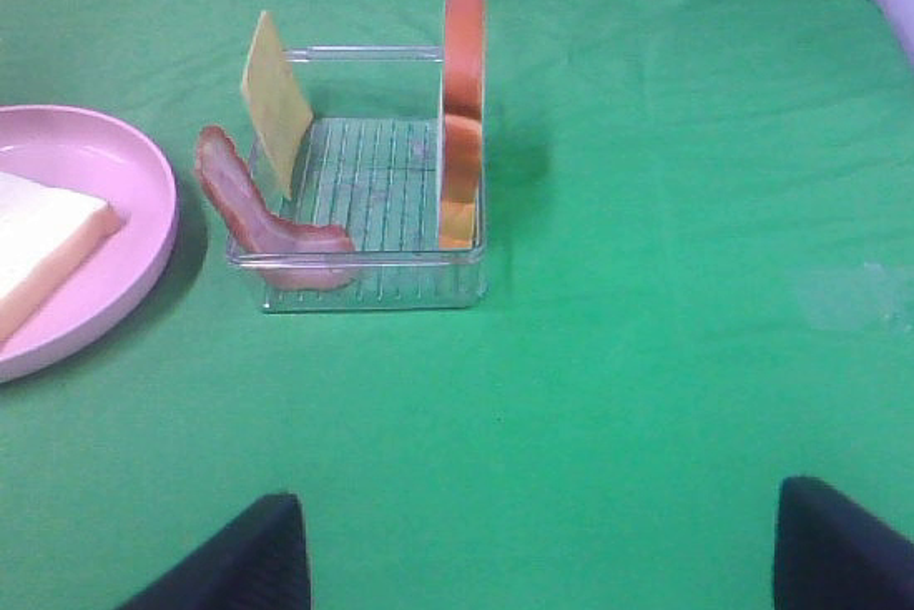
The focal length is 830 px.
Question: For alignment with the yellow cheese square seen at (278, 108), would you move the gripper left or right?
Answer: For the yellow cheese square seen at (278, 108), it's left.

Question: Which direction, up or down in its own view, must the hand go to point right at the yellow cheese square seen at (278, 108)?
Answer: Up from the camera's view.

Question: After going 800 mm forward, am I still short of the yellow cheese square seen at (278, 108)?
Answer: no

